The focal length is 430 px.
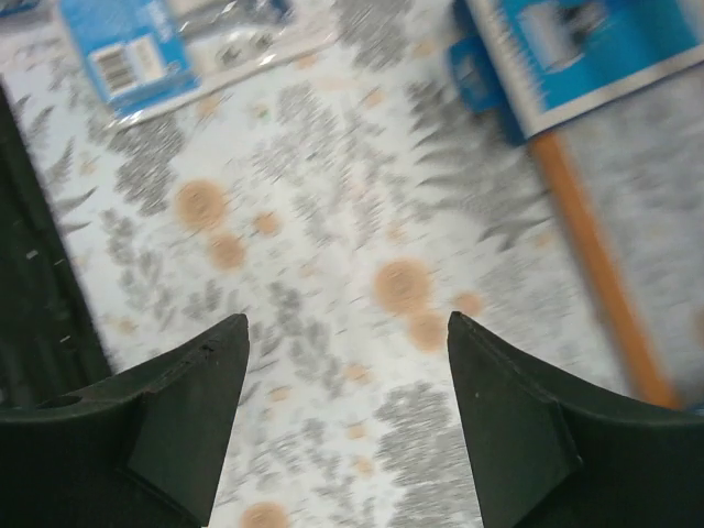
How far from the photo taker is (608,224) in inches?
13.88

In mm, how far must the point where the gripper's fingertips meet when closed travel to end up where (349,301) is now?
196

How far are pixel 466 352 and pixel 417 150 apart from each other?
0.252 m

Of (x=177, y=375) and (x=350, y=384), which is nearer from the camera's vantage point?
(x=177, y=375)

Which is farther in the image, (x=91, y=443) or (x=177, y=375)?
(x=177, y=375)

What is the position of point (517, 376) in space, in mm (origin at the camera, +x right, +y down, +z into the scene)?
(35, 23, 91)

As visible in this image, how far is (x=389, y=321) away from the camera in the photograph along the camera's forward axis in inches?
13.62

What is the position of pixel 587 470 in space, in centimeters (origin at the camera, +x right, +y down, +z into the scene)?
(3.4, 2.9, 6.2)

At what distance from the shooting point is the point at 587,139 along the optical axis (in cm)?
35.3

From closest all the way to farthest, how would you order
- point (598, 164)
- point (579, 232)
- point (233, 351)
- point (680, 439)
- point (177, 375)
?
point (680, 439), point (177, 375), point (233, 351), point (579, 232), point (598, 164)

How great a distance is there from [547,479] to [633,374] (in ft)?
1.049

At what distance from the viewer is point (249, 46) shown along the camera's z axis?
0.340 metres

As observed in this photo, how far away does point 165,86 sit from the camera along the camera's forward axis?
0.319 meters

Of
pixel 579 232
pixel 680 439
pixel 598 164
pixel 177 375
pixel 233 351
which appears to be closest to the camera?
pixel 680 439

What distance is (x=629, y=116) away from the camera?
35.4cm

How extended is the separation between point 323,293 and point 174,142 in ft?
0.550

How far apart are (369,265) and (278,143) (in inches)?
4.75

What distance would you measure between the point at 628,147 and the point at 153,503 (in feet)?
1.339

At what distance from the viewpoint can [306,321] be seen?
1.126 ft

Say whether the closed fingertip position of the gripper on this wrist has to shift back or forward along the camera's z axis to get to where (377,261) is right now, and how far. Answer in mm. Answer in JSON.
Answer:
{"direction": "forward", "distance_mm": 196}

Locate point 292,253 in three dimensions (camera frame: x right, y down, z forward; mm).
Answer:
(-48, -12, 343)

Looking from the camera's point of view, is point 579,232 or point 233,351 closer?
point 233,351

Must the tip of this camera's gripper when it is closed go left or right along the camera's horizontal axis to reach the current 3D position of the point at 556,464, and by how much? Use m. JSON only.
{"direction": "right", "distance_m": 0.035}

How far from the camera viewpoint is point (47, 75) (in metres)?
0.335

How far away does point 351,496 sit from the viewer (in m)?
0.344

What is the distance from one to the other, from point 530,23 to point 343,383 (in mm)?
294

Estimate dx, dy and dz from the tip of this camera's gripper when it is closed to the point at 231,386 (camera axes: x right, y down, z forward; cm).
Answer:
(-3.5, 1.6, -2.1)
